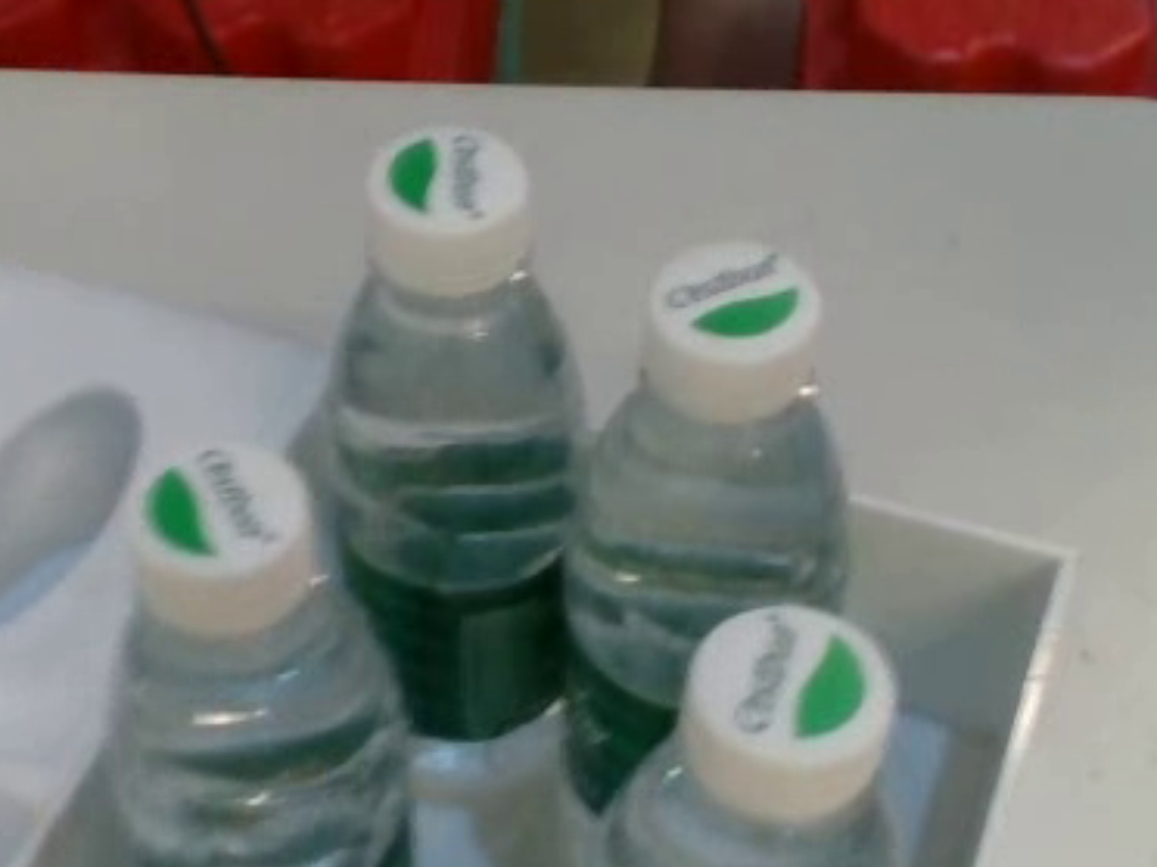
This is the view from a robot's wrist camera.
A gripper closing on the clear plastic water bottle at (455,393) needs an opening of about 5.4 cm.
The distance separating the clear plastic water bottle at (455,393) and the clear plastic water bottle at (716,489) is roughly 6.2 cm.
